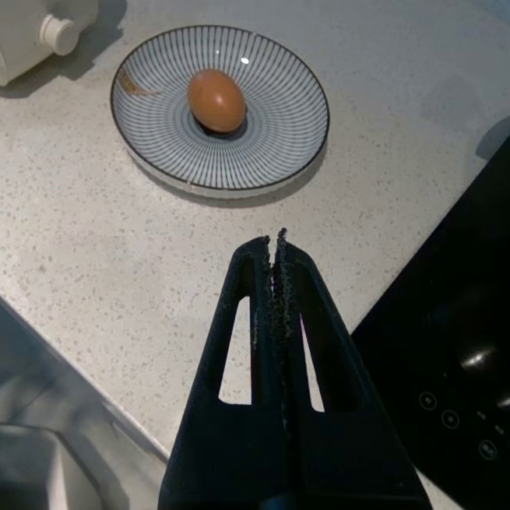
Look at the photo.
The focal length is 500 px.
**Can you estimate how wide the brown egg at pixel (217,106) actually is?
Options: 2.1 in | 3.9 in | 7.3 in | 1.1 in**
2.1 in

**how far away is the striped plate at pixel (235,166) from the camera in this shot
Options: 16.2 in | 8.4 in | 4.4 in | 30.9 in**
16.2 in

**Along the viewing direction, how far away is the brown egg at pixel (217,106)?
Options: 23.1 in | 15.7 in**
15.7 in

